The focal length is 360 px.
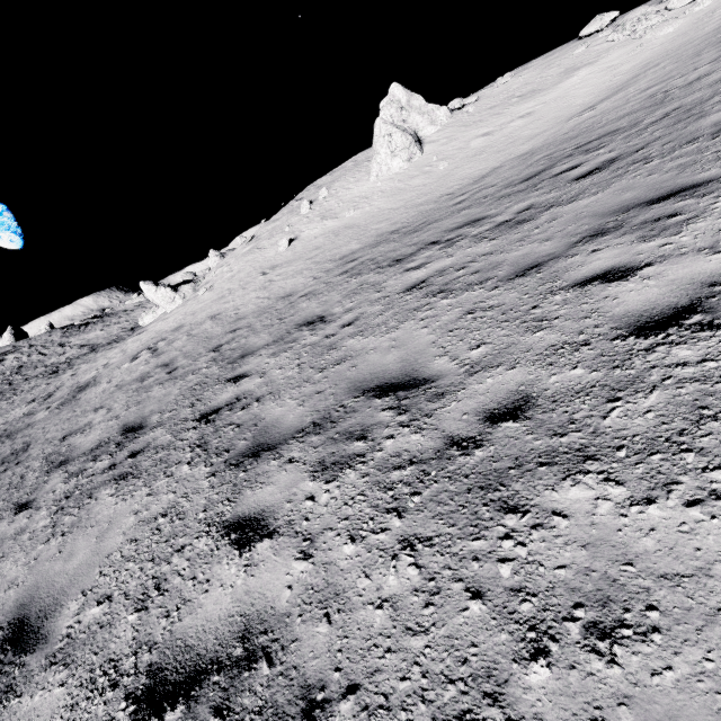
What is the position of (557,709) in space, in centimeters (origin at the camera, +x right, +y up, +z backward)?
(73, -129, -133)

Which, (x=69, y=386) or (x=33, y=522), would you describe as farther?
(x=69, y=386)

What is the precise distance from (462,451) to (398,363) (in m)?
1.79

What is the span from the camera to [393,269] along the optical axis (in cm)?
797

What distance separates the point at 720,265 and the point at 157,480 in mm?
6237

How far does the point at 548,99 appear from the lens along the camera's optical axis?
604 inches

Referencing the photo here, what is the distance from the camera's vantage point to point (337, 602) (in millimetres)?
2105

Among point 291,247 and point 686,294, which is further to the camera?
point 291,247

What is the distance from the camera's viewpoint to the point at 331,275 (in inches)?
419

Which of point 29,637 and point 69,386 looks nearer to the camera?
point 29,637

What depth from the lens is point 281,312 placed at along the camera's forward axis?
9758 millimetres

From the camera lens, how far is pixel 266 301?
11836mm

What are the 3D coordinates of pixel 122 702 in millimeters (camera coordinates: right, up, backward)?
(-1468, -2106, -2221)

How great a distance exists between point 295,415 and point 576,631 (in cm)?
341

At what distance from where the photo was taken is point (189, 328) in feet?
44.1

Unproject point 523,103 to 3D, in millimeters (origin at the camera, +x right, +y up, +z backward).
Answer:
(7479, 11827, -16562)

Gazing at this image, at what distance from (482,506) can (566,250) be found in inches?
148

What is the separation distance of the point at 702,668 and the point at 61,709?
3.59 metres

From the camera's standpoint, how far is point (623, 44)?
15.2 meters

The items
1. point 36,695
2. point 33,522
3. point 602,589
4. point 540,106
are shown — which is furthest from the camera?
point 540,106

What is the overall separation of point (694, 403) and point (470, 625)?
1.73 meters

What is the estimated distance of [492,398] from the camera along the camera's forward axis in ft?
9.64

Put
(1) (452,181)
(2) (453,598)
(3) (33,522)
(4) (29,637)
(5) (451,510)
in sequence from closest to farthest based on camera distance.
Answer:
(2) (453,598)
(5) (451,510)
(4) (29,637)
(3) (33,522)
(1) (452,181)
